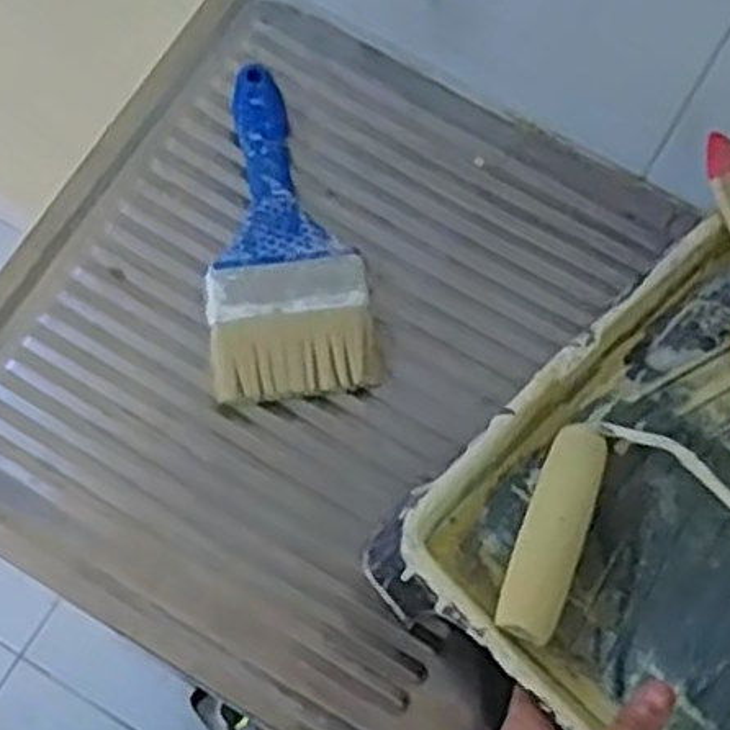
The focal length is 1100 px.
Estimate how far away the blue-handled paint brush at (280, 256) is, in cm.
66.5
